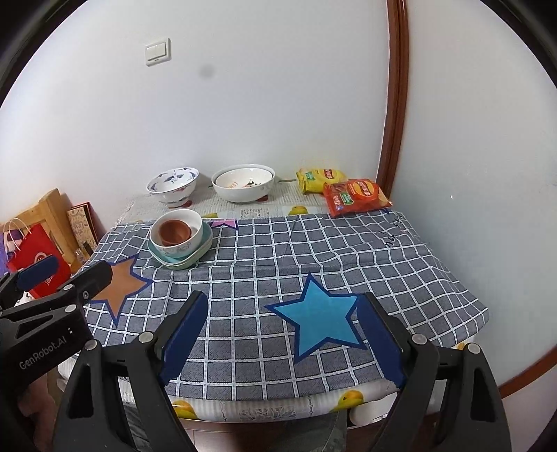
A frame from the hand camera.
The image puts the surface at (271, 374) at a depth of 26.4 cm.
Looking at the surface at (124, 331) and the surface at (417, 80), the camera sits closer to the surface at (124, 331).
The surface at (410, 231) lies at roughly 53.7 cm from the camera.
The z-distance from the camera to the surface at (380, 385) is 24.0 cm.
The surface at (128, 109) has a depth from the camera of 50.7 cm.
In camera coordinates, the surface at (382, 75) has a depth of 55.2 cm.
